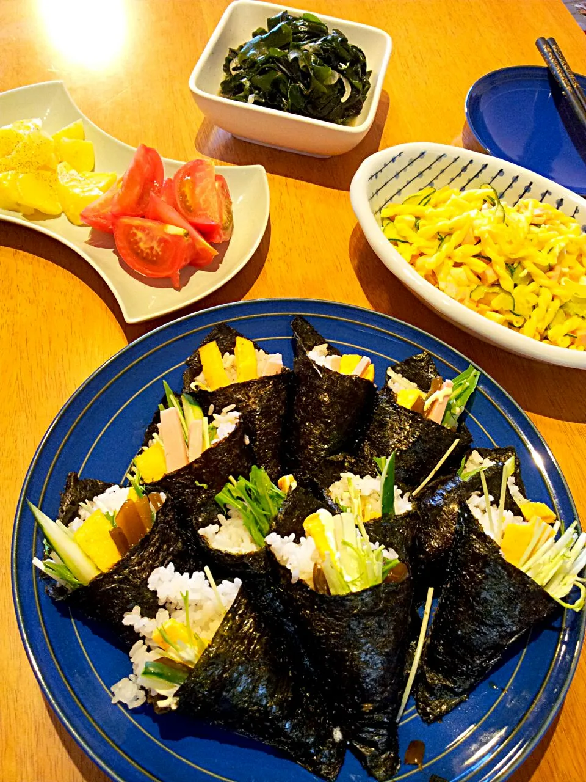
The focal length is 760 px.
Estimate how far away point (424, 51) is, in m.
0.63
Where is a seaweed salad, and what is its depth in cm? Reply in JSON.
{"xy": [299, 70], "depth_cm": 50.0}
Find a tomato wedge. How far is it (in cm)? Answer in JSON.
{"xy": [153, 247], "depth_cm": 45.0}
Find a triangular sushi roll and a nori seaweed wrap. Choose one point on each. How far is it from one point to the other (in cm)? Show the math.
Triangular sushi roll: pixel (111, 550), depth ~ 34.7 cm
Nori seaweed wrap: pixel (474, 619), depth ~ 34.3 cm
Offset in the image plane ~ 16.9 cm
Depth offset = 34.7 - 34.3 = 0.4 cm
Distance = sqrt(offset in the image plane**2 + depth offset**2) = sqrt(16.9**2 + 0.4**2) = 16.9 cm
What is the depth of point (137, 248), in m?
0.45
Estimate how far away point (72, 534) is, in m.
0.35
